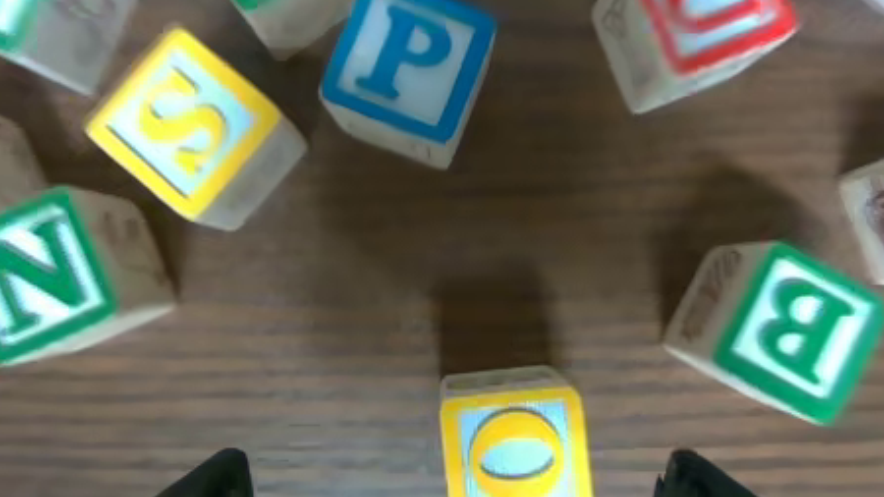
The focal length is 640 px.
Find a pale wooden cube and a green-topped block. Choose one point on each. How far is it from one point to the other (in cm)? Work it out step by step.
Pale wooden cube: pixel (692, 16), depth: about 13.3 cm
Green-topped block: pixel (774, 329), depth: about 13.1 cm
Gap in the image plane: about 6.7 cm
Depth gap = 13.3 - 13.1 = 0.2 cm
Straight-line distance = sqrt(gap in the image plane^2 + depth gap^2) = sqrt(6.7^2 + 0.2^2) = 6.7 cm
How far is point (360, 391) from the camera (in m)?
0.158
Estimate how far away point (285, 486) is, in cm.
15.7
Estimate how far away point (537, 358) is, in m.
0.159
